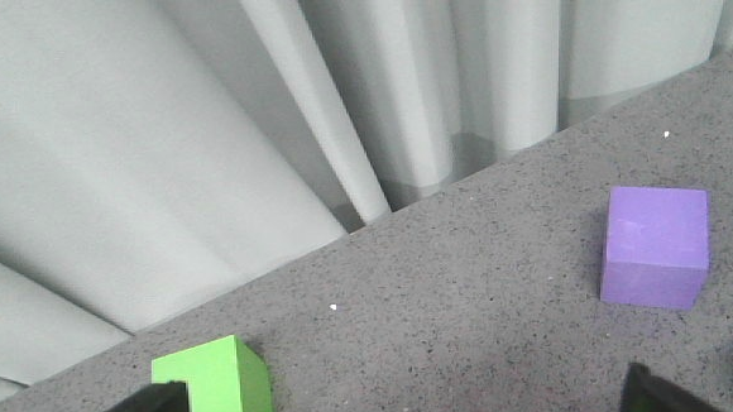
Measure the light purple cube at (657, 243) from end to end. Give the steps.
True size ≈ 8.1 cm
Opposite edges: (652, 306), (663, 188)
Size in the image = √((663 - 652)² + (306 - 188)²) = 119 px
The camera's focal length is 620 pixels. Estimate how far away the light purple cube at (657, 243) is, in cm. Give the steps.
Distance from the camera = focal length · true size / size in the image = 620 · 8.1 / 119 = 42.2 cm
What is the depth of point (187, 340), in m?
0.49
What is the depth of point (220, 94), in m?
0.37
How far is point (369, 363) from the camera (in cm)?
45.5
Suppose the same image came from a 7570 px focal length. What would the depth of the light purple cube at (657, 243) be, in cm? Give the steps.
Distance from the camera = focal length · true size / size in the image = 7570 · 8.1 / 119 = 515.3 cm
